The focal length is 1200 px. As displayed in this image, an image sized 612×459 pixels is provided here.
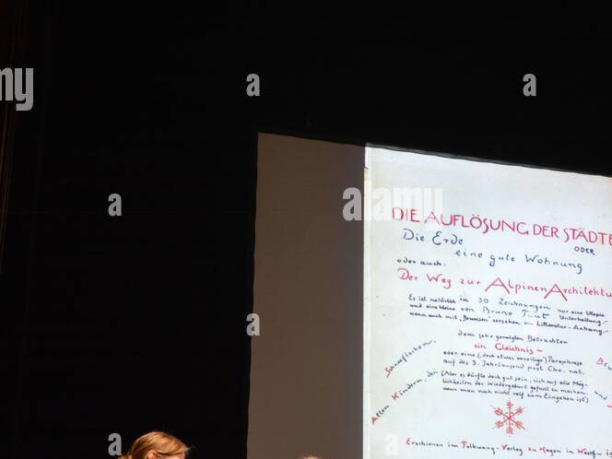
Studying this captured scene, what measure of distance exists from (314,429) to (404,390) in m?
0.37

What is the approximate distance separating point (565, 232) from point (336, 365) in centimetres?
112

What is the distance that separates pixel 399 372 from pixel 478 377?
1.00ft

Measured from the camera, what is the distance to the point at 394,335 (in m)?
4.40

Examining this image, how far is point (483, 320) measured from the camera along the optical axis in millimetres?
4494

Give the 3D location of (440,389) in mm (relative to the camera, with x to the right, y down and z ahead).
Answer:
(489, 583, 4366)

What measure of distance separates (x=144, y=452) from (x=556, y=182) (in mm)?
2058

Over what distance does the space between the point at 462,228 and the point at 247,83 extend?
983 mm

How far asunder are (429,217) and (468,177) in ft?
0.83

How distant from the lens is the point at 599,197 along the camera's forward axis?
4832mm

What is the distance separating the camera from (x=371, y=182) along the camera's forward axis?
4564mm

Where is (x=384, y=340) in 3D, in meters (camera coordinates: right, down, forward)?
(0.29, 0.40, 4.38)

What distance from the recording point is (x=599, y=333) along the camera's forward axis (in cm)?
461

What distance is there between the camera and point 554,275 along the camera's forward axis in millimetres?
4632

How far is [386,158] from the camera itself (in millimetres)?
4620

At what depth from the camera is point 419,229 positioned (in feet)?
14.9

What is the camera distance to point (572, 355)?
179 inches

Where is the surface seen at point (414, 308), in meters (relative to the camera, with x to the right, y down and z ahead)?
(0.40, 0.29, 4.46)
